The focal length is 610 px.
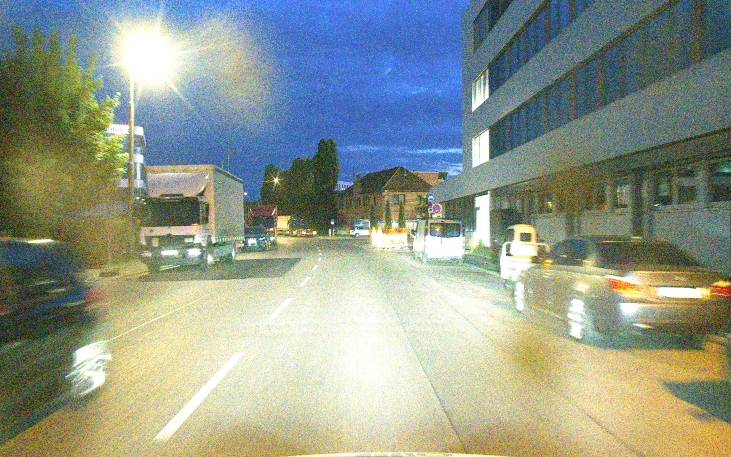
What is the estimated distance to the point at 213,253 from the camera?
2390 centimetres

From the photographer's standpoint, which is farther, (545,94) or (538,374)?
(545,94)

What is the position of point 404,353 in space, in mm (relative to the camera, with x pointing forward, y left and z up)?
(7709, -412, -1539)

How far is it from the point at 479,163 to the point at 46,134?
24110 mm

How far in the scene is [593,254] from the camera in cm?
881

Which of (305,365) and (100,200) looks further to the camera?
(100,200)

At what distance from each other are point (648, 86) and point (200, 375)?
50.0 ft

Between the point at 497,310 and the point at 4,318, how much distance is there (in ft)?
30.9

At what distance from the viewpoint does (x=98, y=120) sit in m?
25.9

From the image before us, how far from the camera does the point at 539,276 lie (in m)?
10.7

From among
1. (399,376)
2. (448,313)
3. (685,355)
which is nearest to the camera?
(399,376)

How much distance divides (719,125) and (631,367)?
346 inches

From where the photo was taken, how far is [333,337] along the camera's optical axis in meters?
8.84

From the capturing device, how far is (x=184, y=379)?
6.40 meters

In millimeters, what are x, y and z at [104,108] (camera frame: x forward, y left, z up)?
(25987, 11281, 4698)

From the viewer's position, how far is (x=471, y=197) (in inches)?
1616

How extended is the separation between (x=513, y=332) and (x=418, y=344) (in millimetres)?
1945

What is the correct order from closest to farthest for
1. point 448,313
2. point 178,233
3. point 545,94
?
point 448,313, point 178,233, point 545,94

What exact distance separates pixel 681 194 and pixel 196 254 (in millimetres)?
15877

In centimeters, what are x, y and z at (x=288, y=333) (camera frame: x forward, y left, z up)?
(920, 125, -154)

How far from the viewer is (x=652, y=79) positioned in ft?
57.0

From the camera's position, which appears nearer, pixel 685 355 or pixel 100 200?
pixel 685 355

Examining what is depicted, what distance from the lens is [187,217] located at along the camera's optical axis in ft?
77.4
